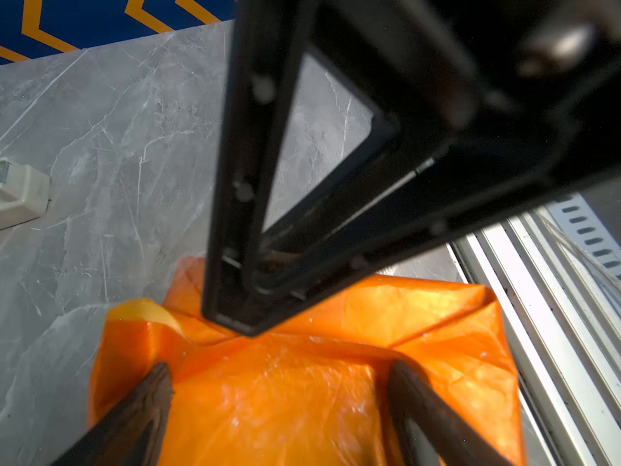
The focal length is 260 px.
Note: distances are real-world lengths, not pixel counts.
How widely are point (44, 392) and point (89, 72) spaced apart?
1.230 feet

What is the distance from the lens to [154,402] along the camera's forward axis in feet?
0.236

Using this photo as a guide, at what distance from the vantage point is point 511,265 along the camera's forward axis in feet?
0.867

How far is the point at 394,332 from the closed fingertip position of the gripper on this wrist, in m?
0.044

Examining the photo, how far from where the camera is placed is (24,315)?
8.48 inches

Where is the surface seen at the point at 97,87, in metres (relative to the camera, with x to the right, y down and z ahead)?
(-0.290, -0.185, 0.321)

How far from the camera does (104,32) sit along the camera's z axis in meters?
0.393

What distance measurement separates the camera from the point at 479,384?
0.095 m

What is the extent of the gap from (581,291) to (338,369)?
10.94 inches

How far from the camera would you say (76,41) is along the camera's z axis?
38.9 centimetres

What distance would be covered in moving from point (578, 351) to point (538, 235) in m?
0.094

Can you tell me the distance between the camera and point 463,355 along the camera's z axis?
99mm

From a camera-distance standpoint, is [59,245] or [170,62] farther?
[170,62]

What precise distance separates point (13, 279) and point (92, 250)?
7.8 centimetres

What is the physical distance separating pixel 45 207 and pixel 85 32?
323 mm

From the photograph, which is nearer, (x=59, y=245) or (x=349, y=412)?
(x=349, y=412)

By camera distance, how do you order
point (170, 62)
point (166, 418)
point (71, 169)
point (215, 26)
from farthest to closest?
point (215, 26), point (170, 62), point (71, 169), point (166, 418)

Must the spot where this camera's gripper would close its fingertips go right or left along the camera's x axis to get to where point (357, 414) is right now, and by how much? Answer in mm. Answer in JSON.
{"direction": "right", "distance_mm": 26}

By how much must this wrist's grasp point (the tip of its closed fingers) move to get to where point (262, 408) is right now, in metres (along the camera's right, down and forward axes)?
(-0.006, 0.006, -0.009)

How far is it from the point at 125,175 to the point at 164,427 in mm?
281

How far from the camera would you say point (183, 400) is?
84mm

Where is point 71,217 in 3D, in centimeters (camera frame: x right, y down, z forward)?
(-25.6, -1.5, 25.2)

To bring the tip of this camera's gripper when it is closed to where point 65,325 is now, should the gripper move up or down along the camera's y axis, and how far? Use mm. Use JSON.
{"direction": "down", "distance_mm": 30}

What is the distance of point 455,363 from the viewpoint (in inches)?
3.84

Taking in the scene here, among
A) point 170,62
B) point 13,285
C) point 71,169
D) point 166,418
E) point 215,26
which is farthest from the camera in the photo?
point 215,26

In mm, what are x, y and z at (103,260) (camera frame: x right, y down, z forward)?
(-206, 26, 238)

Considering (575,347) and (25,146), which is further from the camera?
(25,146)
